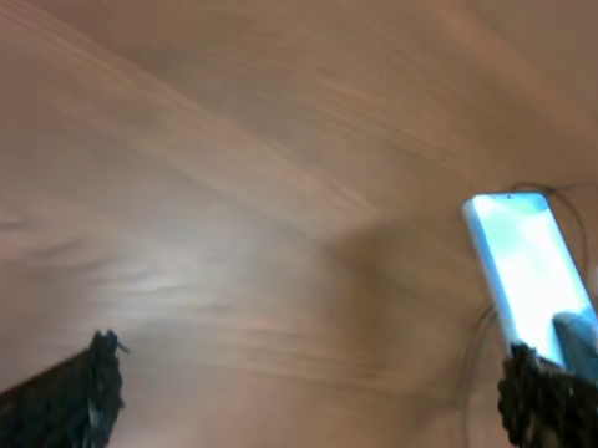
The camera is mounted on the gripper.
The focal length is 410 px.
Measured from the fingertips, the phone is 0.261 meters away.
